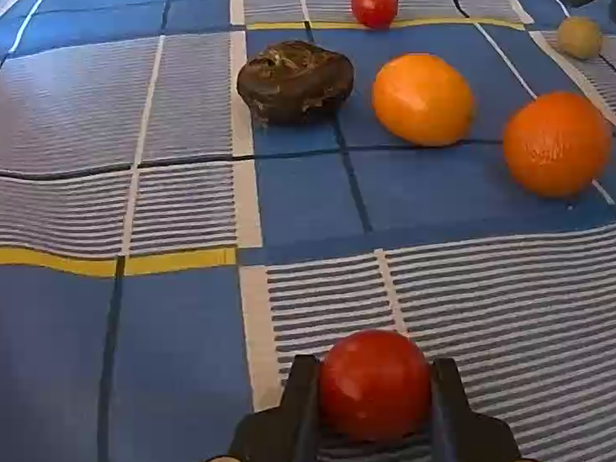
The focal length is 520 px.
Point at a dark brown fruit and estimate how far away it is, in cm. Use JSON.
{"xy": [296, 82], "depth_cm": 18.7}
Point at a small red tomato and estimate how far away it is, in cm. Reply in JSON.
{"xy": [374, 2], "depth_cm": 25.3}
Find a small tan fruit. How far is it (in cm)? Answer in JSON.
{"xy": [580, 37], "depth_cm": 26.1}
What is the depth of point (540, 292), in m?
0.154
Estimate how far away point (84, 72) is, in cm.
21.7
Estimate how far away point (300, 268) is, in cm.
15.3
